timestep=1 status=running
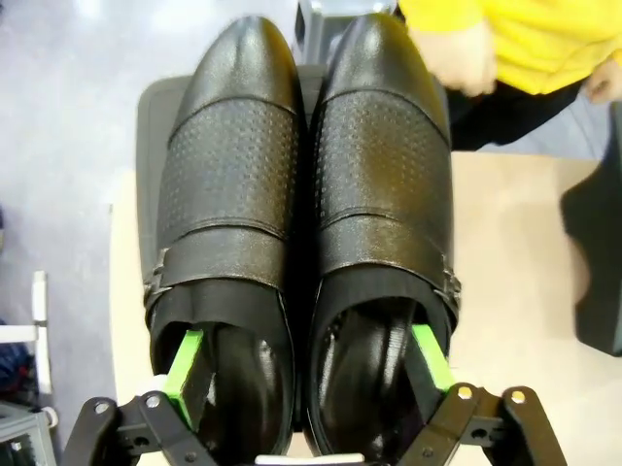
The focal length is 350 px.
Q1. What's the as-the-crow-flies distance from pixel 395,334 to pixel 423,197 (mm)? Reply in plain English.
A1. roughly 57 mm

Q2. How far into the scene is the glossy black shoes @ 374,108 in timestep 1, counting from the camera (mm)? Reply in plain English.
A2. Its depth is about 151 mm.

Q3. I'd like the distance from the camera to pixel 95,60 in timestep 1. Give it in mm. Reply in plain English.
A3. The depth is 1390 mm.

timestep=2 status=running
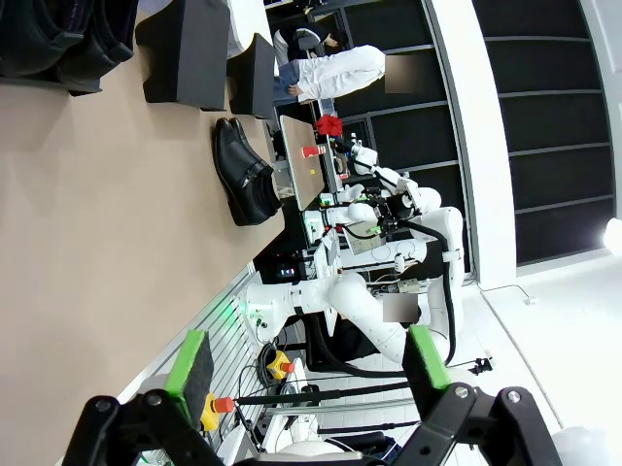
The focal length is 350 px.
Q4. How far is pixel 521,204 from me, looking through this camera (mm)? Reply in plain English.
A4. About 3672 mm from the camera.

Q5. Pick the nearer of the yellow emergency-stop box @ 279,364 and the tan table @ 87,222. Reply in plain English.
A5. It looks like the tan table is nearer.

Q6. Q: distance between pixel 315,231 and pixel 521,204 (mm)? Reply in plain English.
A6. They're about 2872 mm apart.

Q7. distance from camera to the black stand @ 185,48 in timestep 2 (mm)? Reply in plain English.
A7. Somewhere near 523 mm.

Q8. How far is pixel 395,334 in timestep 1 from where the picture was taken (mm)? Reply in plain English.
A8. Somewhere near 131 mm.

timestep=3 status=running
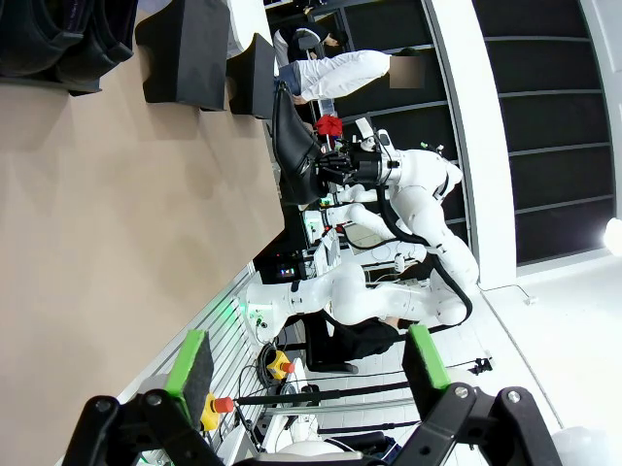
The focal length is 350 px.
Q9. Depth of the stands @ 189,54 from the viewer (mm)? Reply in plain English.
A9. Around 541 mm.

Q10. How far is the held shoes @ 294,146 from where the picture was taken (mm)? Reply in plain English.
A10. It's about 711 mm away.

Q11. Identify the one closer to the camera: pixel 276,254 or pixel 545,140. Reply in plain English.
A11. Pixel 276,254 is closest.

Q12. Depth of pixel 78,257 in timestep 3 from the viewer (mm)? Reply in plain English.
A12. 363 mm from the camera.

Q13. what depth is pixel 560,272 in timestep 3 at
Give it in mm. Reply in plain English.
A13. 3544 mm from the camera.

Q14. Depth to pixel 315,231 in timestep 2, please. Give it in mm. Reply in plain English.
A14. Looks like 2271 mm.

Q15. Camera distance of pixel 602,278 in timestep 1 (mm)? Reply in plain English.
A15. About 265 mm from the camera.

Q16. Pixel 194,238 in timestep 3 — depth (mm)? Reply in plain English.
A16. Close to 651 mm.

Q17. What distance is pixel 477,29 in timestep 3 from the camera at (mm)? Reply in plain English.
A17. 3195 mm, roughly.

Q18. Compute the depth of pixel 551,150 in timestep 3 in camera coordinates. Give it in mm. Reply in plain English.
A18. Depth: 3385 mm.

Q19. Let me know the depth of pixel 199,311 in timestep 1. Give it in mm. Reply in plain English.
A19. The depth is 121 mm.

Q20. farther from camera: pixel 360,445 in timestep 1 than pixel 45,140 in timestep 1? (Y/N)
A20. N

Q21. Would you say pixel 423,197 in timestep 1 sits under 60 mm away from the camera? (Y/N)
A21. N

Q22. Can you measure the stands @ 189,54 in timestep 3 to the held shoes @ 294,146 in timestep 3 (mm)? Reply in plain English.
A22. roughly 282 mm

